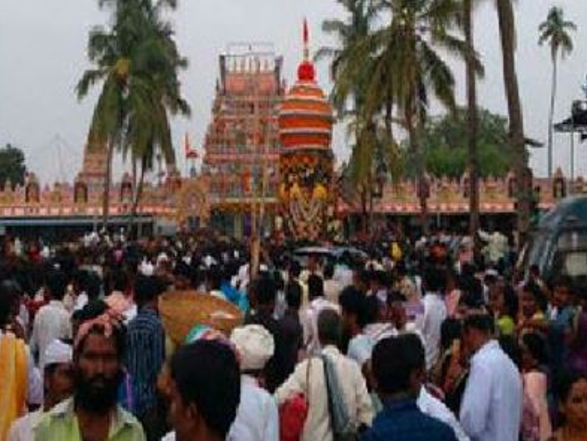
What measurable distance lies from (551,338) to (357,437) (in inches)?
111

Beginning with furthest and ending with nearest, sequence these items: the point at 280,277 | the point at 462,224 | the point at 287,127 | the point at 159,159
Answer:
the point at 462,224 → the point at 159,159 → the point at 287,127 → the point at 280,277

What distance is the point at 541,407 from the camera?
6.65 m

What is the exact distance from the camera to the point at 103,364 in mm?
4464

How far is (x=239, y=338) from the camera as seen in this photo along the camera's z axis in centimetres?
610

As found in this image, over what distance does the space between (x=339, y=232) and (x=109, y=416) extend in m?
35.8

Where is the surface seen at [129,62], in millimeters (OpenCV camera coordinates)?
(-6304, -6075, 44400)

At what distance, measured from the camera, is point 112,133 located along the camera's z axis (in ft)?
145

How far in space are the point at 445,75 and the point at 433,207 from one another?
27.2 metres

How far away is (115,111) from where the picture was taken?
43.9 m

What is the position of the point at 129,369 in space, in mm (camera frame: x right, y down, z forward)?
(-978, 890, 6852)

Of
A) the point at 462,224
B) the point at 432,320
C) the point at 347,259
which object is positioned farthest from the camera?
the point at 462,224

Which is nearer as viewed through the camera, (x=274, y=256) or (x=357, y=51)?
(x=274, y=256)

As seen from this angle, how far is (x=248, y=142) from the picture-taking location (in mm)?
56181

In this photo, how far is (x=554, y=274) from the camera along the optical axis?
14660 mm

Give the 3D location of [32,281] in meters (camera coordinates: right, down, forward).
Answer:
(-2.94, 0.69, 12.97)

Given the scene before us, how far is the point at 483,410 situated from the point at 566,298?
12.9 ft

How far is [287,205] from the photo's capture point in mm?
39680

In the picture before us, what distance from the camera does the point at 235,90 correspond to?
58.2m

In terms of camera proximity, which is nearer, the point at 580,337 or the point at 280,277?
the point at 580,337

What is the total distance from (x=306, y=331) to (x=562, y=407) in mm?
4432

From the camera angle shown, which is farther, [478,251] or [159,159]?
[159,159]

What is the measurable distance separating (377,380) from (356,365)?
146cm
